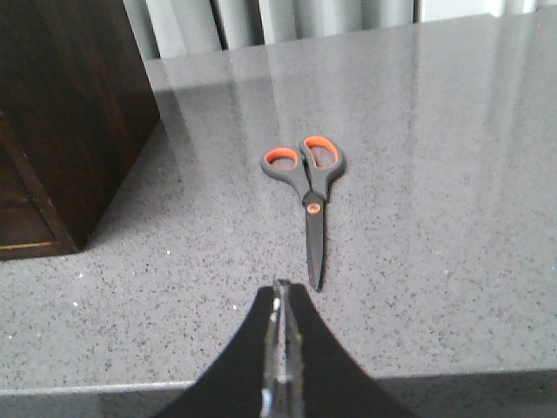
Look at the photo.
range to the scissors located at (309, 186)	36.9 cm
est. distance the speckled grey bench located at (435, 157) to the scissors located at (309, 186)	12.4 cm
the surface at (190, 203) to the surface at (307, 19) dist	49.0 cm
